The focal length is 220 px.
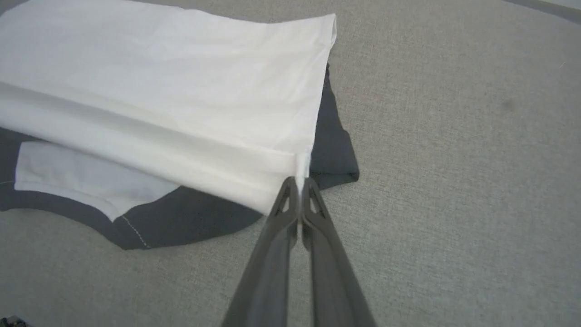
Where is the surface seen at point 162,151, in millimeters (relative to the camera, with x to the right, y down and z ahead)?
(-90, -8, 158)

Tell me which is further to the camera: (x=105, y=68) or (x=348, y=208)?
(x=105, y=68)

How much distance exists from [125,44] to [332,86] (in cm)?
19.7

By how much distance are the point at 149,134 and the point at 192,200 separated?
5.8 cm

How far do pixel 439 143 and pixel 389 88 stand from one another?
6.3 centimetres

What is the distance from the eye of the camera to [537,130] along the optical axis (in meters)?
0.183

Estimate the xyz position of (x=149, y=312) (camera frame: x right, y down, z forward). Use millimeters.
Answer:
(-94, 100, 146)

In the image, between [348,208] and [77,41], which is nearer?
[348,208]

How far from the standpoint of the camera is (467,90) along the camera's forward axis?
0.650 ft

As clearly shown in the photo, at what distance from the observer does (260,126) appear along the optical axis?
168mm

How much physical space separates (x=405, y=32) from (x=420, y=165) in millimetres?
152

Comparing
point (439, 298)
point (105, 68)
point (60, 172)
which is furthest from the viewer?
point (105, 68)

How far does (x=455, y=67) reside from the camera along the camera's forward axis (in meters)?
0.209

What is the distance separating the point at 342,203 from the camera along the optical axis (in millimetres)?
160

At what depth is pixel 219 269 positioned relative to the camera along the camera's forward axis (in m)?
0.155

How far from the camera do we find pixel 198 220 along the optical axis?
0.511 feet

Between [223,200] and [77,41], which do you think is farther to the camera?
[77,41]

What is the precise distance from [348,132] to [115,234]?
18.7 centimetres

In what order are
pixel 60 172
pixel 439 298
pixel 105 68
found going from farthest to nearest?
pixel 105 68
pixel 60 172
pixel 439 298

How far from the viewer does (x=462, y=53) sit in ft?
0.710

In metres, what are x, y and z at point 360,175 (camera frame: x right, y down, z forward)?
(0.053, 0.009, 0.168)

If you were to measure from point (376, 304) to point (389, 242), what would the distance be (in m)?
0.039

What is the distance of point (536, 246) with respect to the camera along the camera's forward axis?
149 millimetres
